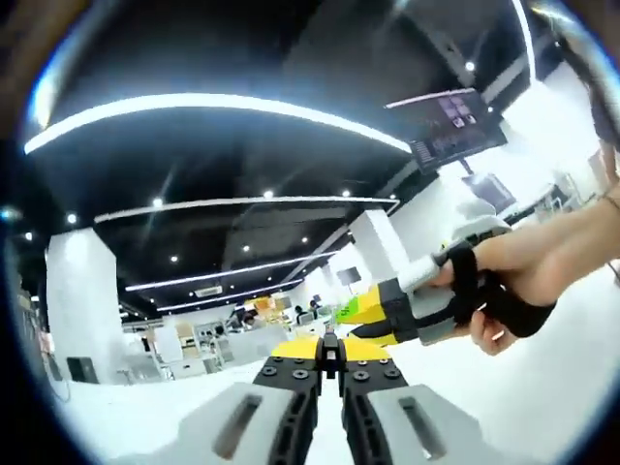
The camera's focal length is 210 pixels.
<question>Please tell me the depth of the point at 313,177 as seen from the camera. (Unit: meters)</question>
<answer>roughly 3.286 meters</answer>
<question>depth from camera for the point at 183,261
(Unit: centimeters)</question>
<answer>roughly 376.3 centimeters</answer>
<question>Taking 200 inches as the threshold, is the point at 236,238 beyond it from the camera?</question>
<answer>no</answer>
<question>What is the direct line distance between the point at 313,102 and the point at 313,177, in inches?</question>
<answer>roughly 55.5 inches</answer>
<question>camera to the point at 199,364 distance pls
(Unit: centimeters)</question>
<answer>roughly 152.6 centimeters</answer>
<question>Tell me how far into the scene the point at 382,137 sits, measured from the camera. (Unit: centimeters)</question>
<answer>roughly 241.1 centimeters</answer>
